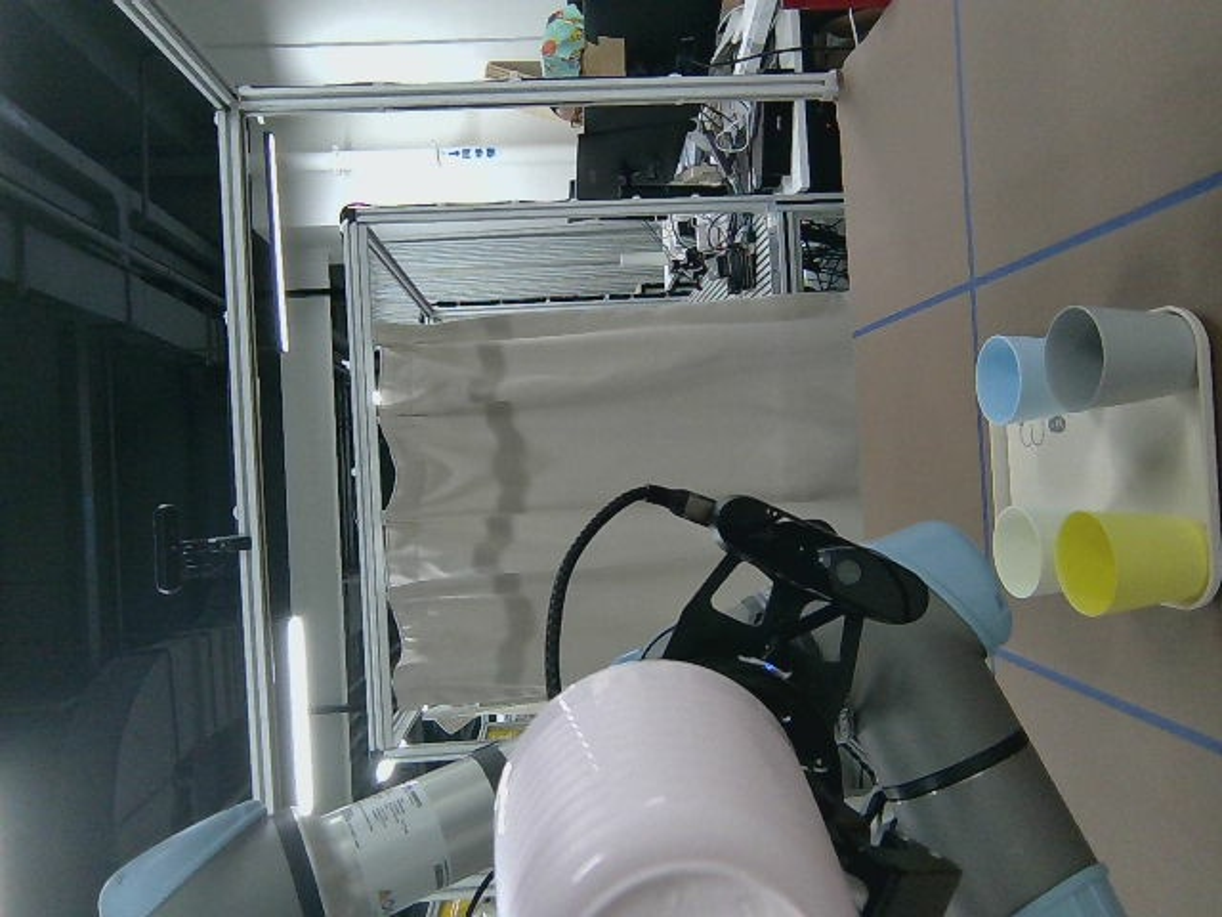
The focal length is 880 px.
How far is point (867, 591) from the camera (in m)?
0.378
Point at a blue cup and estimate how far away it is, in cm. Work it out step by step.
Position in the image: (1012, 381)
Edge pixels: (1006, 336), (1023, 418)
Size in the image = √((1023 − 1006)² + (418 − 336)²) = 84 px
Real size ≈ 7.1 cm
Distance from the camera = focal length × real size / size in the image = 880 × 7.1 / 84 = 74.4 cm
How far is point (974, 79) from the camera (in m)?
0.931
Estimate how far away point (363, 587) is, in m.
1.868
